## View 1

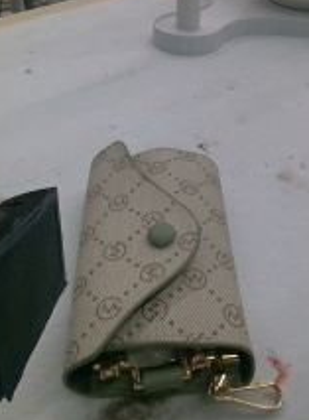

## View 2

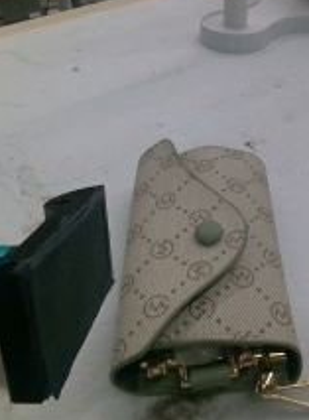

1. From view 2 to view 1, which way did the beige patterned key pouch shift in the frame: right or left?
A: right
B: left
B
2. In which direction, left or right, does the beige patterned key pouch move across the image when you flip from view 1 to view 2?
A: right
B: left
A
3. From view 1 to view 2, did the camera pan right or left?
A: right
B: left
B
